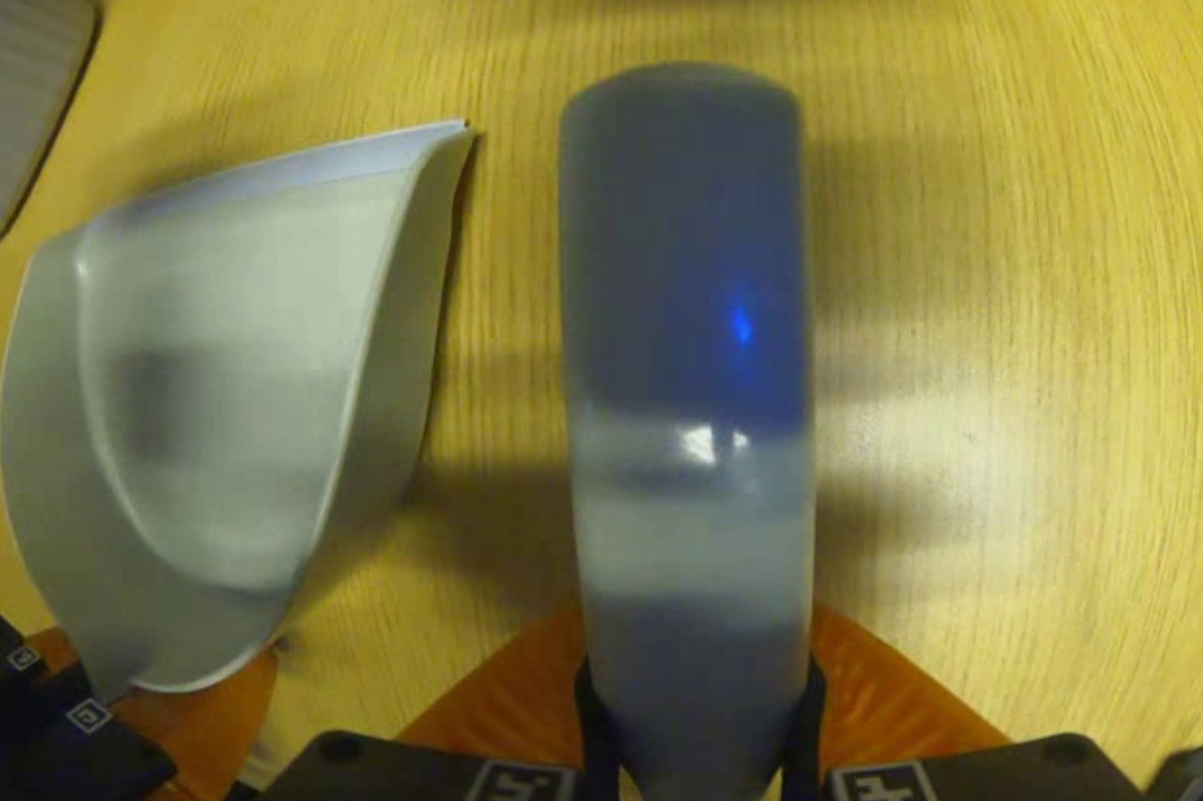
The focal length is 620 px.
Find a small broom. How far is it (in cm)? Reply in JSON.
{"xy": [689, 393], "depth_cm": 7.9}
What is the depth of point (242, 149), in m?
0.153
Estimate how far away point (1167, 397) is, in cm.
12.6
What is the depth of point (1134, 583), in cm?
12.8
